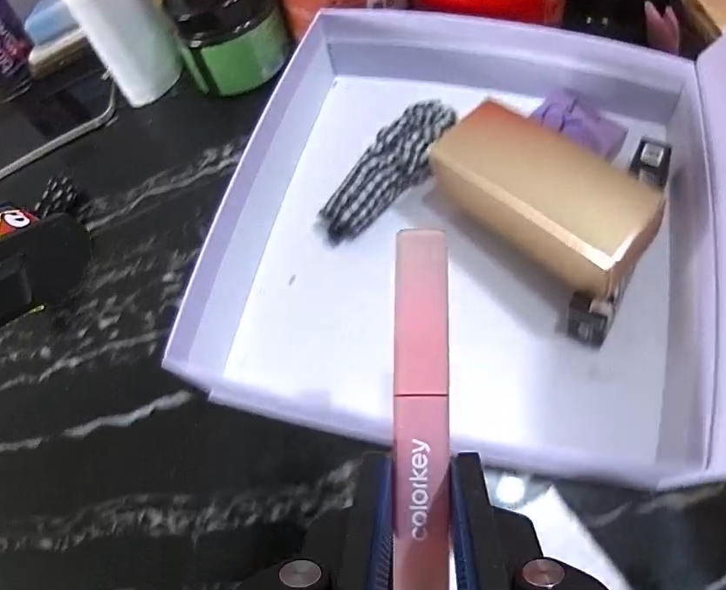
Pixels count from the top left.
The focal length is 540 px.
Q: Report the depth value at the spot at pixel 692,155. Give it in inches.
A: Close to 9.1 in.
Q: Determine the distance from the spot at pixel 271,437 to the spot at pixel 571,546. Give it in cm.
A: Around 14.9 cm.
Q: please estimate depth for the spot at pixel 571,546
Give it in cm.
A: Approximately 20.2 cm.
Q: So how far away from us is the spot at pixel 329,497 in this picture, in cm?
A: 23.7 cm from the camera.
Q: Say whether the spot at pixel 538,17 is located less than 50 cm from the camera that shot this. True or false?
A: True.
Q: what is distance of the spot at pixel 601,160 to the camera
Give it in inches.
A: 8.3 in from the camera.
